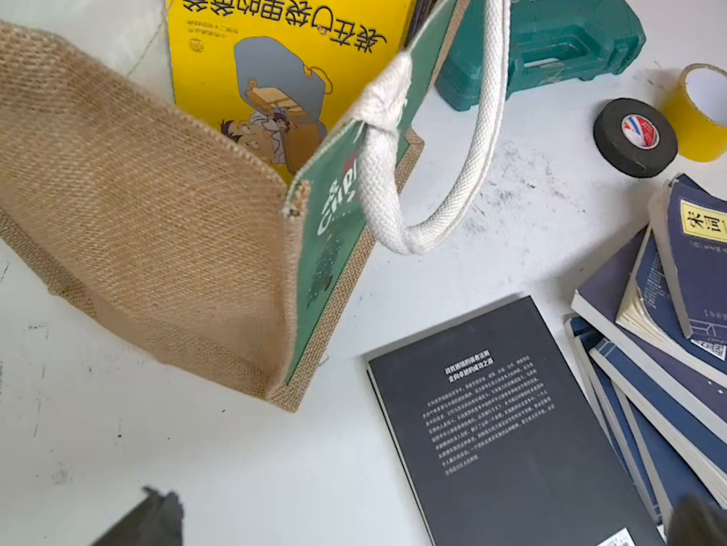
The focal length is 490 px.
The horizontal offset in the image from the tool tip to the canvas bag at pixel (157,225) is 97 millimetres to the left.
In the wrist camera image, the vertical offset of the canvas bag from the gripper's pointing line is 14 millimetres up.
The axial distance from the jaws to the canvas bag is 99 millimetres.
